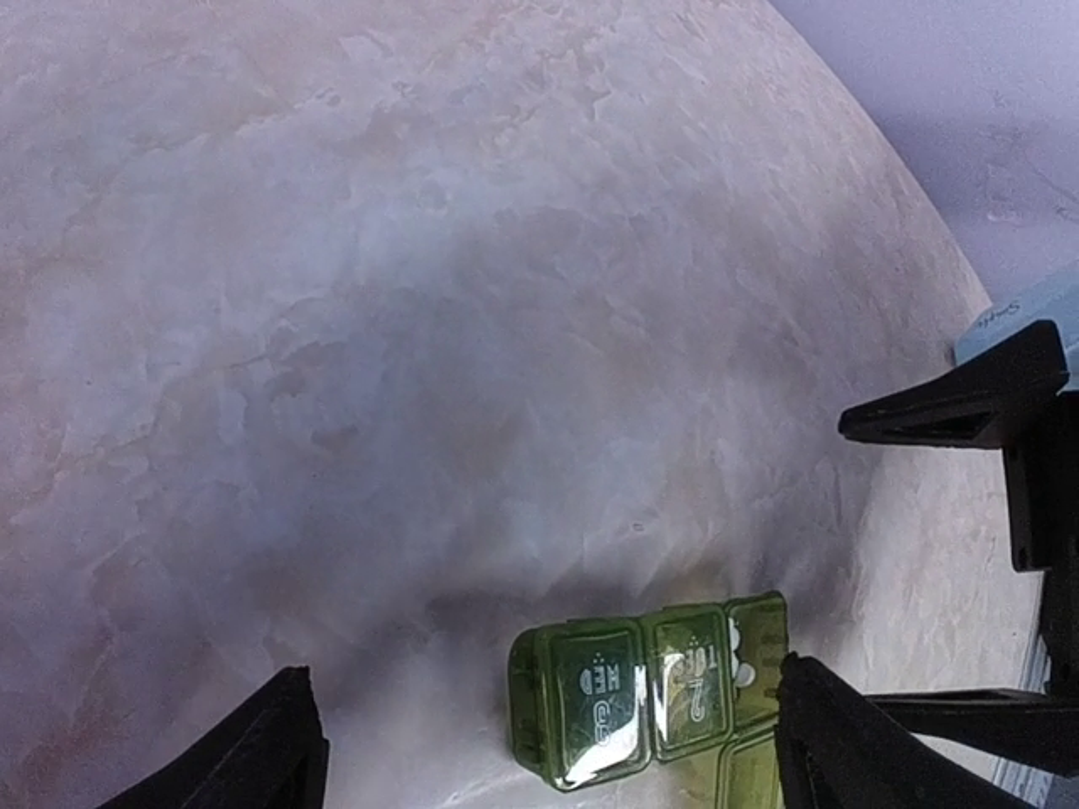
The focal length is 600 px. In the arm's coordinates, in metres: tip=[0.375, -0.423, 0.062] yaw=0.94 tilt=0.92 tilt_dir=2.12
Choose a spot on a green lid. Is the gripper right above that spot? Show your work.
Green lid: at (687, 648)
Where the gripper would land: (454, 677)
Gap right in the image ≈ 0.054 m
Gap up in the image ≈ 0.006 m
Image right, in the arm's axes = (cos(yaw), sin(yaw)) = (cos(0.94), sin(0.94)) = (0.590, 0.808)
Image up, in the arm's axes = (-sin(yaw), cos(yaw)) = (-0.808, 0.590)
Move = gap right * image right + gap up * image up = 0.054 * (0.590, 0.808) + 0.006 * (-0.808, 0.590) = (0.027, 0.047) m
Target = tip + move = (0.375, -0.423) + (0.027, 0.047) = (0.402, -0.376) m
Distance to move = sqrt(0.027^2 + 0.047^2) = 0.054 m
Lined up (within 0.02 m)? 0.054 >= 0.02, so no
